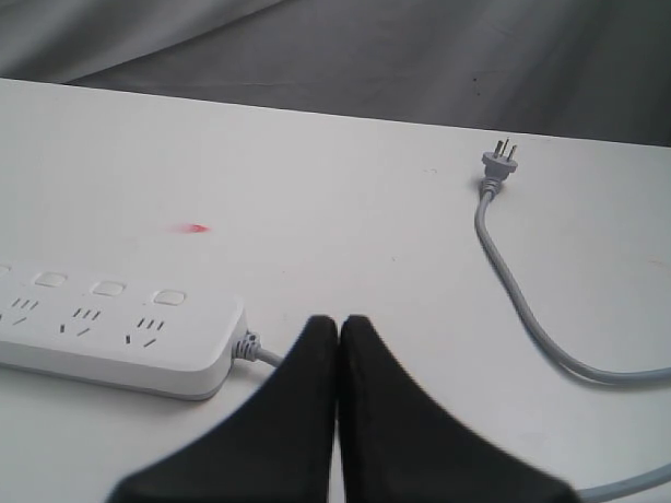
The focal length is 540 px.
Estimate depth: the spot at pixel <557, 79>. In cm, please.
113.3 centimetres
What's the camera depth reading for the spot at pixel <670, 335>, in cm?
38.2 centimetres
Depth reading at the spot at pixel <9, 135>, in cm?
59.5 centimetres
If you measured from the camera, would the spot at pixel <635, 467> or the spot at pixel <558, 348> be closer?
the spot at pixel <635, 467>
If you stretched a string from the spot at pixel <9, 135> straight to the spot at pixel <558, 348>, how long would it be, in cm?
59.2 centimetres
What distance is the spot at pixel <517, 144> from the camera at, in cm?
62.6 centimetres
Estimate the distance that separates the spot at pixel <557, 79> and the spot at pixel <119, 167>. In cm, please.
94.6 centimetres
